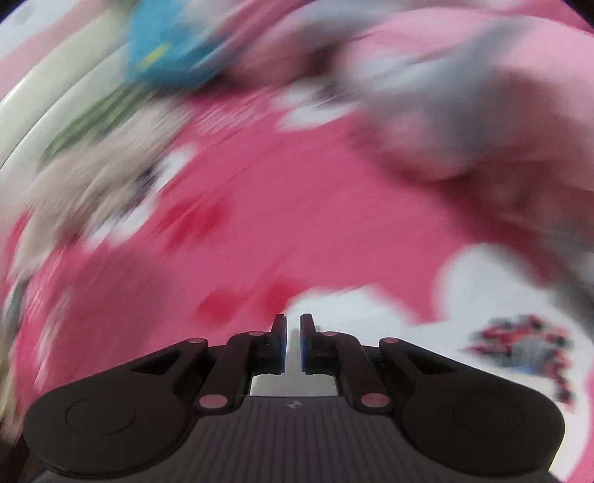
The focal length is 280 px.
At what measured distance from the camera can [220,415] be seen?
5.3 cm

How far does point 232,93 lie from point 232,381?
55.0 cm

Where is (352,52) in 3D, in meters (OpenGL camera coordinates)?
(0.053, 0.197, -0.214)

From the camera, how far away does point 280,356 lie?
0.09m

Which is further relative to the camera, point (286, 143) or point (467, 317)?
point (286, 143)

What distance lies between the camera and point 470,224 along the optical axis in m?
0.22

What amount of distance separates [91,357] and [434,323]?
383 mm

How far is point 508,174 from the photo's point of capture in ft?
0.58

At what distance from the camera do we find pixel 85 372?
0.835 ft

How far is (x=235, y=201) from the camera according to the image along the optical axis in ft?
1.03

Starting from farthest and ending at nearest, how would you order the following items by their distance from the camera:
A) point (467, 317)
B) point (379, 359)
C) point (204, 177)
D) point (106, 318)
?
point (204, 177) > point (106, 318) > point (467, 317) > point (379, 359)

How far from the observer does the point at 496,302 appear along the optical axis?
7.25 inches

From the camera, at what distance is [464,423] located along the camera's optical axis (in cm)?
4.6

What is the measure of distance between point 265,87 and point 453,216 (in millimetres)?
399

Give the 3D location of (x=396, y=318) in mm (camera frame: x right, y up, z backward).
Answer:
(77, -49, -204)

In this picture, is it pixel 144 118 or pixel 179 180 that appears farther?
pixel 144 118

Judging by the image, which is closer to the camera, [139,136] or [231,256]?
[231,256]

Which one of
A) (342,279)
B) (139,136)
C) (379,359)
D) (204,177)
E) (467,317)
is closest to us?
(379,359)

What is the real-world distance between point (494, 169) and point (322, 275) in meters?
0.18

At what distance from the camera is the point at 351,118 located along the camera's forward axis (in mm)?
340

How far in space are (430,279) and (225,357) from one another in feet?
0.61

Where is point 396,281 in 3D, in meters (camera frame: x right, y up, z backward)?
(0.082, -0.021, -0.220)

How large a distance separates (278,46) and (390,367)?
1.444 ft
